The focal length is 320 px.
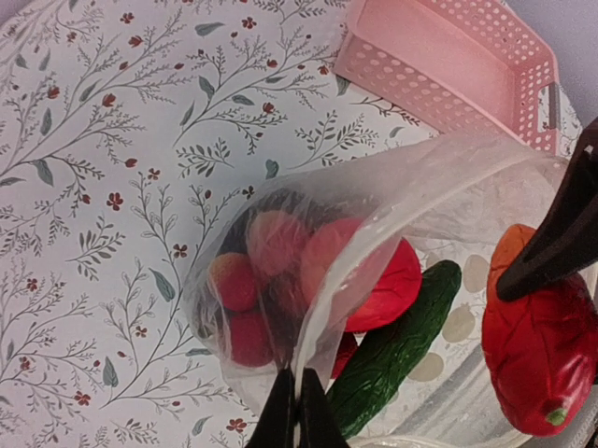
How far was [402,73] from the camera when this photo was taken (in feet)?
0.88

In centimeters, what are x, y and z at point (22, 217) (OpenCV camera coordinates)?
(-27.7, -0.3, 24.1)

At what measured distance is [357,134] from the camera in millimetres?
320

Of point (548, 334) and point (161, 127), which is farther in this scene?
point (161, 127)

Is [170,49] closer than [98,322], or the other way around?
[98,322]

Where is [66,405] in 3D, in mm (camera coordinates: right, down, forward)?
(-240, 195, 234)

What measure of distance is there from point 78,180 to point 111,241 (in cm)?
7.0

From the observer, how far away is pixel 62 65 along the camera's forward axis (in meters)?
0.26

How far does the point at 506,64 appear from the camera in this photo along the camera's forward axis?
0.38 m

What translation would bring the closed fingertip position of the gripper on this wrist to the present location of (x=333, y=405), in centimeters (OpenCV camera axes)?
(1.8, 4.1, 4.6)

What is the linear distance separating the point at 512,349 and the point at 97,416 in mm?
356

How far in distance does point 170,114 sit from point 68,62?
0.15 metres

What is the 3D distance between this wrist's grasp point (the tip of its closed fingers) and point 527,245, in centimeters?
9.4

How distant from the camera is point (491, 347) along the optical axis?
9.0cm

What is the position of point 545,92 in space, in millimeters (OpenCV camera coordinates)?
(339, -173, 318)

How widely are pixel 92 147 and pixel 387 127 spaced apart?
12.11 inches

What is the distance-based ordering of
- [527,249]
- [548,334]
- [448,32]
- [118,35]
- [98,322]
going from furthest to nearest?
[448,32], [118,35], [98,322], [527,249], [548,334]

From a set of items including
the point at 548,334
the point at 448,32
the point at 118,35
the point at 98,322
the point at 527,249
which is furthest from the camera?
the point at 448,32

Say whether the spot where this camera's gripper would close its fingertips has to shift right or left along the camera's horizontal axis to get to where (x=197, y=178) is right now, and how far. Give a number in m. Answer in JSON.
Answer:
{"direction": "left", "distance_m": 0.091}

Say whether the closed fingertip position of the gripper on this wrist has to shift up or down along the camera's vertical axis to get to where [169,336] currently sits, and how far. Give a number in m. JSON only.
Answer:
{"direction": "down", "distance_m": 0.056}

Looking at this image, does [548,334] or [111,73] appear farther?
[111,73]

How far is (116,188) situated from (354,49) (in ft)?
0.84

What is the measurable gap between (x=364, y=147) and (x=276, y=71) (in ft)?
0.40

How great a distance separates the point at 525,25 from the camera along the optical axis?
0.995 ft

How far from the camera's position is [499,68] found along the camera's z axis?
0.38 metres

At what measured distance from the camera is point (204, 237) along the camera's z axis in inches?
11.06

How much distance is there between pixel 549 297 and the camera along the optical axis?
8.0 cm
